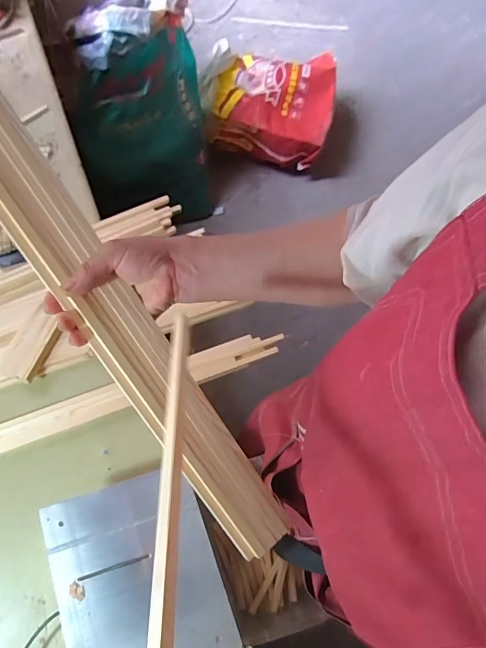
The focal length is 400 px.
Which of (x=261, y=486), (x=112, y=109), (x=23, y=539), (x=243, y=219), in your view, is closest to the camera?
(x=261, y=486)

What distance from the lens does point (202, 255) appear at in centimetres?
45.7

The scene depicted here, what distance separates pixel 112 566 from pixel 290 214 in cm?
186.1

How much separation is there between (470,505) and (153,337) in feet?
1.09

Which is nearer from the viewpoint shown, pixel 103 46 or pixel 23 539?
pixel 23 539

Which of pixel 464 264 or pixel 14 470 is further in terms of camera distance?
pixel 14 470

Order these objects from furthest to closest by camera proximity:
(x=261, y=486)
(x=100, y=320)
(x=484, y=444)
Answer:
1. (x=261, y=486)
2. (x=100, y=320)
3. (x=484, y=444)

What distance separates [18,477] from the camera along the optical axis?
0.63 m

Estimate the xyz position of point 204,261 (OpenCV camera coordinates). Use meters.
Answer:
(-0.045, -0.055, 0.455)

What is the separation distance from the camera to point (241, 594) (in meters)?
0.65

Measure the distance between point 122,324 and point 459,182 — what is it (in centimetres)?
31.0

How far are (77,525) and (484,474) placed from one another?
21.36 inches

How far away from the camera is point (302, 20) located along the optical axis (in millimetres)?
2572

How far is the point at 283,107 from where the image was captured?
1927mm

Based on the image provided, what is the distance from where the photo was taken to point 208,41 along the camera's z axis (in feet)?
7.91

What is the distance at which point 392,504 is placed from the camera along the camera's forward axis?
25.9 centimetres

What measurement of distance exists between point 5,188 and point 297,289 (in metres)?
0.30

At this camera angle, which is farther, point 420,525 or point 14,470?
point 14,470

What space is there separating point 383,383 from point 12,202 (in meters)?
0.37

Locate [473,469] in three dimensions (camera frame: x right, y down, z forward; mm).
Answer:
(122, 81, 217)

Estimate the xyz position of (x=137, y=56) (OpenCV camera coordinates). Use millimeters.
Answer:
(-344, -770, 1466)

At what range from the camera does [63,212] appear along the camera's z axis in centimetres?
42.0

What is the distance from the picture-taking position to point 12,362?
2.321ft
